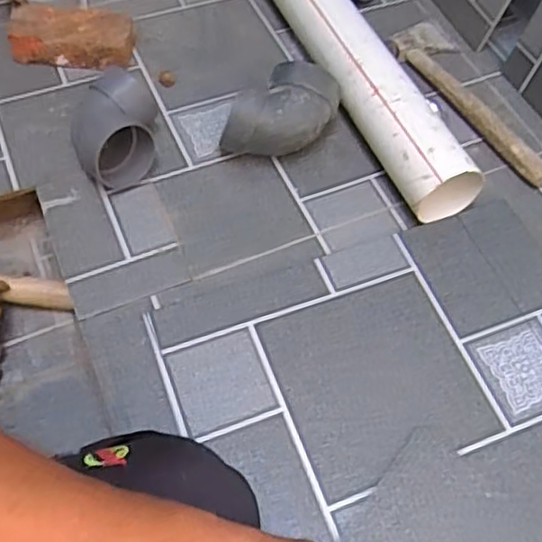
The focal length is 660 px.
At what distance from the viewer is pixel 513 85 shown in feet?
3.064

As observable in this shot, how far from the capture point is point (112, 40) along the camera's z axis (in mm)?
875

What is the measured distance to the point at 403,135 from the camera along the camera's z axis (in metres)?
0.768

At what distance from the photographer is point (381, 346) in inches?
27.38

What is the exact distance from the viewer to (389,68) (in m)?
0.803

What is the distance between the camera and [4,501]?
33.3 centimetres

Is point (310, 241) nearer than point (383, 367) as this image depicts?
No

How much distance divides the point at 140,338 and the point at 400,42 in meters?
0.566

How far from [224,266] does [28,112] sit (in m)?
0.346

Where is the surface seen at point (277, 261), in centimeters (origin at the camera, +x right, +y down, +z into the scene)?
(0.8, -1.1, 75.3)

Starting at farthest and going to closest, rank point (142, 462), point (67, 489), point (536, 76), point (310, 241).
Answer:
point (536, 76) > point (310, 241) > point (142, 462) > point (67, 489)

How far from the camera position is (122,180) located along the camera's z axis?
2.630 feet

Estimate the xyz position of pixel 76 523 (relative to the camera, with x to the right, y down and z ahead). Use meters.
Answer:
(-0.099, 0.128, 0.355)

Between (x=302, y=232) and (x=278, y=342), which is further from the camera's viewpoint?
(x=302, y=232)

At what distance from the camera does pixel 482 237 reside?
30.76 inches

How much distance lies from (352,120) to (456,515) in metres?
0.479

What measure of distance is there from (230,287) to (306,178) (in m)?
0.182

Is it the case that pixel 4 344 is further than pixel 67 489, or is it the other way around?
pixel 4 344

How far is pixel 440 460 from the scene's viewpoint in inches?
24.94

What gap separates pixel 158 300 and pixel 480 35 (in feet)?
2.077

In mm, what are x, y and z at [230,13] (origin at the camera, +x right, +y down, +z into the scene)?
(-61, -394, 992)

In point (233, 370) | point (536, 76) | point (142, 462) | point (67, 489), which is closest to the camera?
point (67, 489)

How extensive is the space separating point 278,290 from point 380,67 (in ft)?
1.028
